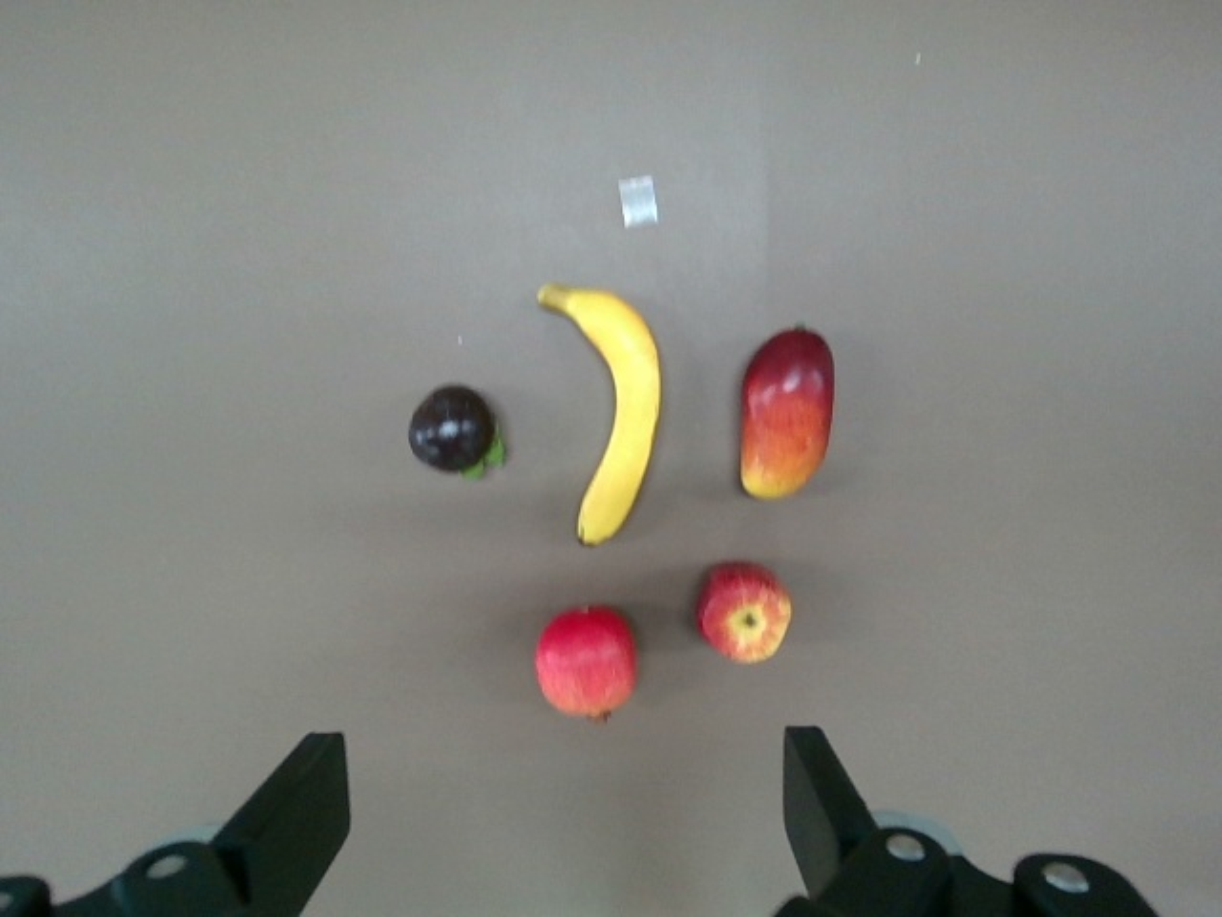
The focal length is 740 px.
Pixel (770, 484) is 4cm above the table.
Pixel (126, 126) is 0cm above the table.
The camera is 55cm above the table.
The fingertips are 40cm off the table.
